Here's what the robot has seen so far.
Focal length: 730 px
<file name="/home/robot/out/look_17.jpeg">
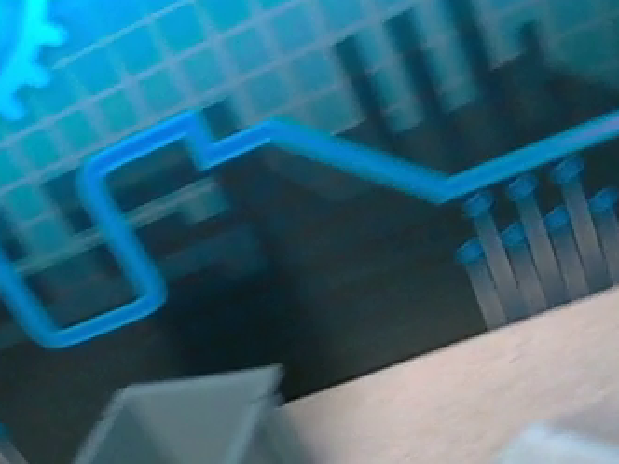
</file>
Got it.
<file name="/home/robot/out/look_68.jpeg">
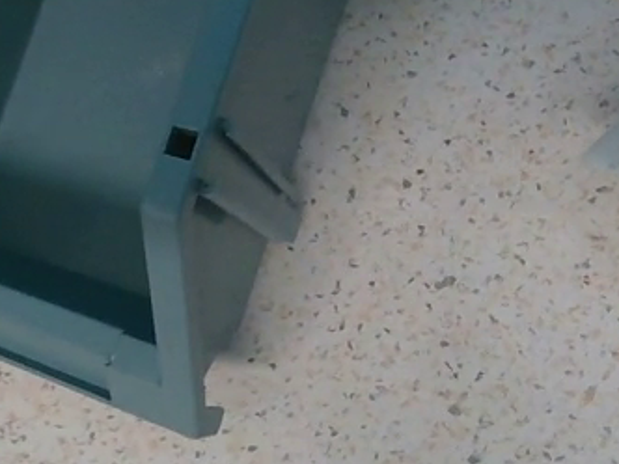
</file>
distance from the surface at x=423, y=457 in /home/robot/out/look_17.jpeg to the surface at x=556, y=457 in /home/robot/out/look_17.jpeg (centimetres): 12.4
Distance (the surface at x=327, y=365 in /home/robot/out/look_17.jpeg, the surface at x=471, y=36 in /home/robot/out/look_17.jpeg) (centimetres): 31.4
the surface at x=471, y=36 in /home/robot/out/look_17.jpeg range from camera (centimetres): 55.2
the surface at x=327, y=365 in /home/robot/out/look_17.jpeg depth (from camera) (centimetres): 67.9
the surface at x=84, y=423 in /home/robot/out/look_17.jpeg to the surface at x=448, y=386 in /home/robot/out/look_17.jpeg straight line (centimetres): 35.2
